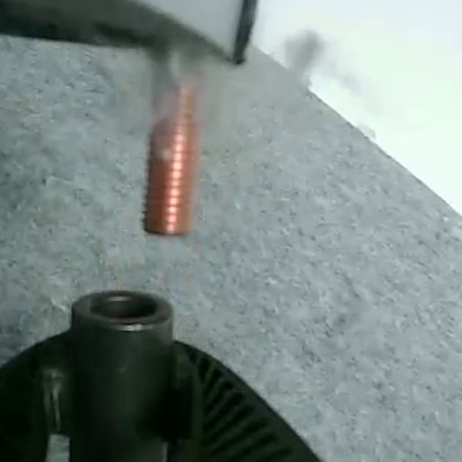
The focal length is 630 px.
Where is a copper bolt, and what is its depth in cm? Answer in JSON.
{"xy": [168, 198], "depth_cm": 10.8}
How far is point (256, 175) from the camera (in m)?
0.385
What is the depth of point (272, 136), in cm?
42.8
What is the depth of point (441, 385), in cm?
31.9
